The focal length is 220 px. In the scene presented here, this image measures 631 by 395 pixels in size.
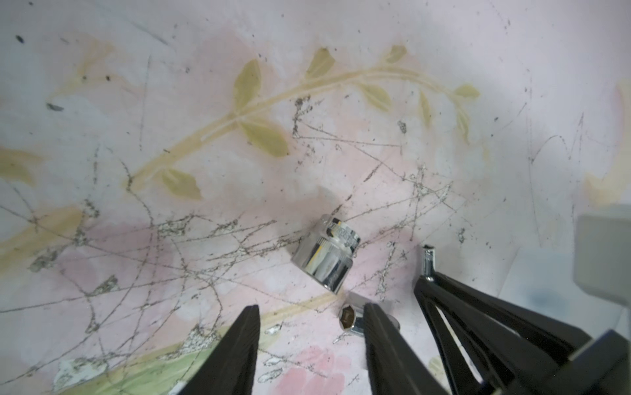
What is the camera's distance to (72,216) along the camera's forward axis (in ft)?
0.322

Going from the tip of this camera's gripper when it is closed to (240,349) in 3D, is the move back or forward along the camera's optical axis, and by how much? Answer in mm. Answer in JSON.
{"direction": "back", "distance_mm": 24}

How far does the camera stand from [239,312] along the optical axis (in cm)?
13.1

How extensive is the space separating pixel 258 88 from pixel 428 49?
0.127 metres

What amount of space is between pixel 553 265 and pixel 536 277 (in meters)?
0.017

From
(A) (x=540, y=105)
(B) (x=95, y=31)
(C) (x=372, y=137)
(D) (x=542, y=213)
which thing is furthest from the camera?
(D) (x=542, y=213)

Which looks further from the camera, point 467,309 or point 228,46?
point 467,309

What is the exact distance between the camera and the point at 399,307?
7.00 inches

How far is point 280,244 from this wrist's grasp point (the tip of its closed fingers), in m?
0.049

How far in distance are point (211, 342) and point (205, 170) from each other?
9.3 centimetres

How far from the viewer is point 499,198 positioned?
0.683 feet

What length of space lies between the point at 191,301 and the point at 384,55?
0.182 m

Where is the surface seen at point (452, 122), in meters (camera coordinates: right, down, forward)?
(0.113, -0.052, 0.176)

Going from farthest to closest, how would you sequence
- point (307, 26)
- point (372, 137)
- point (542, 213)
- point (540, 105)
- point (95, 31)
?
point (542, 213), point (540, 105), point (372, 137), point (307, 26), point (95, 31)

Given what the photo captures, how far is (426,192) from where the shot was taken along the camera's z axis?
174 mm

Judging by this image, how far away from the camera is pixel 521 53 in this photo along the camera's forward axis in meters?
0.196

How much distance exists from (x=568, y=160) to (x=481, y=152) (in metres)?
0.148

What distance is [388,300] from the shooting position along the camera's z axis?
173mm

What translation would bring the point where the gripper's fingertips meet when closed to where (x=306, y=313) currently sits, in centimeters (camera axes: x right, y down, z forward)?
(-0.3, 2.5, 5.2)

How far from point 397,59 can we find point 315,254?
0.133 m

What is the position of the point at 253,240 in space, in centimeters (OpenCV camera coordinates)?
(-3.4, 2.6, 12.9)

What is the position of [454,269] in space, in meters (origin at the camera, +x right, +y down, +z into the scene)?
(0.128, 0.064, 0.197)

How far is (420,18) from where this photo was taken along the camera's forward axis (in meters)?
0.153

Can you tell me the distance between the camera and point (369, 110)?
147mm

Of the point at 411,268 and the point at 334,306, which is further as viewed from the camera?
the point at 411,268

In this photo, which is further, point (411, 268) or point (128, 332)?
point (411, 268)

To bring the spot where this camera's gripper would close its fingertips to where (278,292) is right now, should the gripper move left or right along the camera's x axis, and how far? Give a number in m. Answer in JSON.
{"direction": "left", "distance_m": 0.021}
